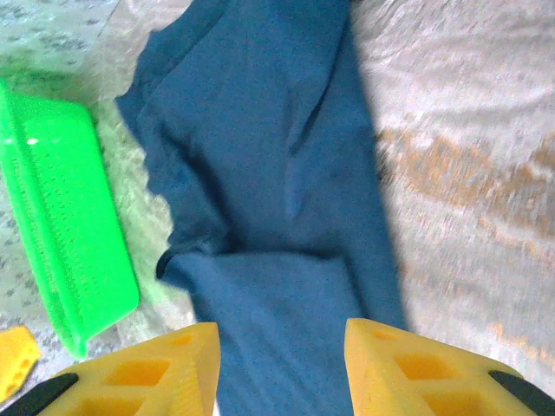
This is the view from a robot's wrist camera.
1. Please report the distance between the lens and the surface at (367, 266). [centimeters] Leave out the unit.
17.5
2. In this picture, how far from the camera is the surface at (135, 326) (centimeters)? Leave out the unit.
56.3
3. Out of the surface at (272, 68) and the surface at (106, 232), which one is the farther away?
surface at (106, 232)
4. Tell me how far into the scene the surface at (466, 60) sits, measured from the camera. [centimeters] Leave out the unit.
12.9
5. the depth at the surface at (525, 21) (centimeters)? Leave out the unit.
11.4
